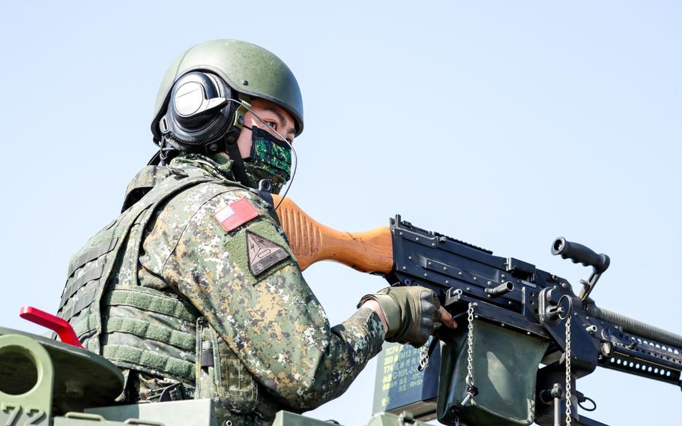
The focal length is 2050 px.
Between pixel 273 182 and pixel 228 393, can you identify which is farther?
pixel 273 182

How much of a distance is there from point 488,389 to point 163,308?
4.87m

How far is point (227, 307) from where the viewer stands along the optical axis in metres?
10.2

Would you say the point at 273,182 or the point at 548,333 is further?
the point at 548,333

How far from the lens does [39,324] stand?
341 inches

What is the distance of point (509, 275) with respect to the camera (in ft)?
53.0

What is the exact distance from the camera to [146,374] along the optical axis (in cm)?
995

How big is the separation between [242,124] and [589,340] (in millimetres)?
5326

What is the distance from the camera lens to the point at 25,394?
716 cm

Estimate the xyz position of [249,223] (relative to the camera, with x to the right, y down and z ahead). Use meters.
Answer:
(-0.47, 0.06, 10.51)

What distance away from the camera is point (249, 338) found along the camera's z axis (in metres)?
10.1

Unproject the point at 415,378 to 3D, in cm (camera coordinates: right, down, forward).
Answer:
(59, 130, 1617)

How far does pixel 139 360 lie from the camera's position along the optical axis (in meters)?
9.93

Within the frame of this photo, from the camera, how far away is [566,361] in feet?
52.0

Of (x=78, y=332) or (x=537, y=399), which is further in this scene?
(x=537, y=399)

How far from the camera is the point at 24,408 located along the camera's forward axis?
7.09 m

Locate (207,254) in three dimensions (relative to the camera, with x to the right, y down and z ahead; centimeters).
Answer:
(-68, 21, 1036)

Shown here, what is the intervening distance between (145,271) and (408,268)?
4655 mm

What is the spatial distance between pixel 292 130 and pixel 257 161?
0.81m

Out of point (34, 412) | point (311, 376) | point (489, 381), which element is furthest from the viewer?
point (489, 381)

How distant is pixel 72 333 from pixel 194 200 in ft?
6.62

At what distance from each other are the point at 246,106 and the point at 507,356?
377cm

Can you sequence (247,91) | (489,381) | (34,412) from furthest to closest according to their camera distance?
(489,381), (247,91), (34,412)
